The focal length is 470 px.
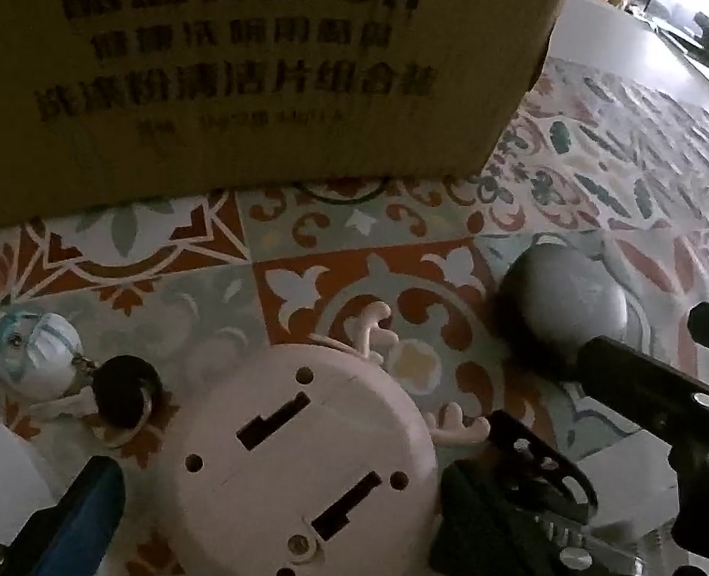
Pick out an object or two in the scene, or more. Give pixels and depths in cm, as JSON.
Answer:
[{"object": "small figurine keychain", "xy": [28, 353], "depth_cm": 10.3}, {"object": "brown cardboard box", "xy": [205, 17], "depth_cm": 10.8}, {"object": "black disc", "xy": [127, 391], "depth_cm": 12.0}, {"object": "black clip", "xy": [537, 478], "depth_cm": 12.6}]

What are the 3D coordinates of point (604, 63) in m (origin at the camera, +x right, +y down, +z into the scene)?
(0.267, -0.237, 0.393)

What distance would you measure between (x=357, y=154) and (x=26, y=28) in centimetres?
12.4

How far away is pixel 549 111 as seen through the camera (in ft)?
0.93

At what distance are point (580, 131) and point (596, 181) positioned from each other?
0.05 meters

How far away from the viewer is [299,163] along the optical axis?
17.1 centimetres

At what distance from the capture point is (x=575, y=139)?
0.890 feet

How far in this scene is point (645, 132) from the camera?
0.32 metres

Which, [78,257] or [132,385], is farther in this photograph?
[78,257]

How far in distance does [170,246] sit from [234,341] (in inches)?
1.81

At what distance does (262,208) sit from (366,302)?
56mm

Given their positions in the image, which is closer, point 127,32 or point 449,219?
point 127,32

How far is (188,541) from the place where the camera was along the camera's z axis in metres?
0.09

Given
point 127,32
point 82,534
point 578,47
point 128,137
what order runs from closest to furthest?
point 82,534 → point 127,32 → point 128,137 → point 578,47

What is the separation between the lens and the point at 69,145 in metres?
0.13

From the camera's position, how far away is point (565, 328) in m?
0.15

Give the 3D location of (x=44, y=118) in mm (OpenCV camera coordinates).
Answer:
(-93, -57, 115)

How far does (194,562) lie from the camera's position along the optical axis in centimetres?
8.6
